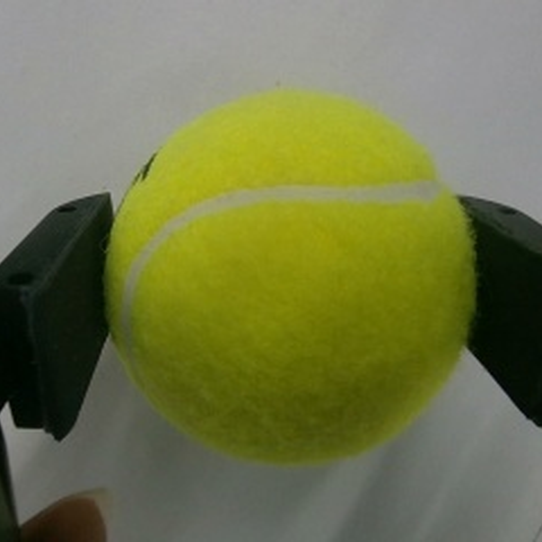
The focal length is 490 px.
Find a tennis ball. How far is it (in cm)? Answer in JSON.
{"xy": [290, 265], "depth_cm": 7.1}
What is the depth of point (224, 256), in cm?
7.2
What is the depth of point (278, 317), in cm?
7.1
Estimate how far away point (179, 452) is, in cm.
11.8
